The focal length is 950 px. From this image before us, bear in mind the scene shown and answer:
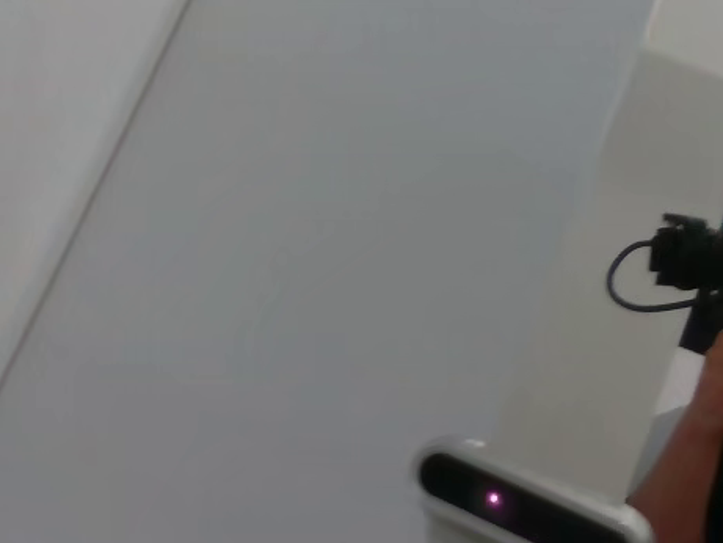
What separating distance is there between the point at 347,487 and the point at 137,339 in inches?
7.68

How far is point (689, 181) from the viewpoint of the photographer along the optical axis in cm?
141.7

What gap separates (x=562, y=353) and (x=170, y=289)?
789 mm

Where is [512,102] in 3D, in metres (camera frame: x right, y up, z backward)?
(0.119, 0.133, -0.759)

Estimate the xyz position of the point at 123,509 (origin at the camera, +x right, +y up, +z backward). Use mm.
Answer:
(-177, -177, -714)

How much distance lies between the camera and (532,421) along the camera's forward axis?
1.371m

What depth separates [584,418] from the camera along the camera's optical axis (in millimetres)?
1370

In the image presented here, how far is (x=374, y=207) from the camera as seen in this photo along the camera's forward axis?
74.9cm

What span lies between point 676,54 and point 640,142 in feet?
0.483

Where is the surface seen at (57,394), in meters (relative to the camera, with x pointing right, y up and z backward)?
(-0.228, -0.093, -0.724)

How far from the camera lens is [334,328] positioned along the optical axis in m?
0.734

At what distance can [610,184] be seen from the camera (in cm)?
142.3

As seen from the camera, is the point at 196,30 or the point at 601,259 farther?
the point at 601,259

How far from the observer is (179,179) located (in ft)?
2.461

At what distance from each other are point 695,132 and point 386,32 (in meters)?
0.817

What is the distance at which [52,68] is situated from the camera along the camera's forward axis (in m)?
0.634

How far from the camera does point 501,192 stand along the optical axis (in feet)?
2.457

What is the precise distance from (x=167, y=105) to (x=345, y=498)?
1.093ft

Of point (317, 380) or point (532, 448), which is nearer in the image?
point (317, 380)

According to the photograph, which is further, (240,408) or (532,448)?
(532,448)

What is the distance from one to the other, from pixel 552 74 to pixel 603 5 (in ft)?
0.227
